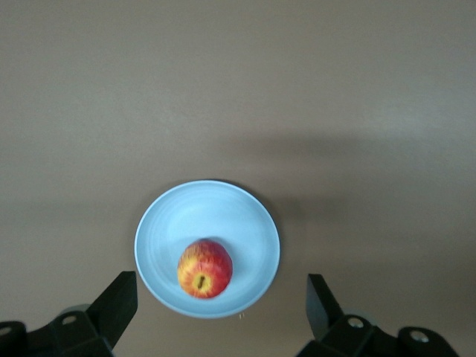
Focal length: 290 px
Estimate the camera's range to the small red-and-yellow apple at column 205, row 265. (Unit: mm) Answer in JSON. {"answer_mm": 360}
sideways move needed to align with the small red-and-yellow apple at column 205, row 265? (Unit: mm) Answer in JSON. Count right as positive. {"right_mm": -33}
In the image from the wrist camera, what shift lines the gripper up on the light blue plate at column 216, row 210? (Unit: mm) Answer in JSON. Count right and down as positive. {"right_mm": -24, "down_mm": -1}
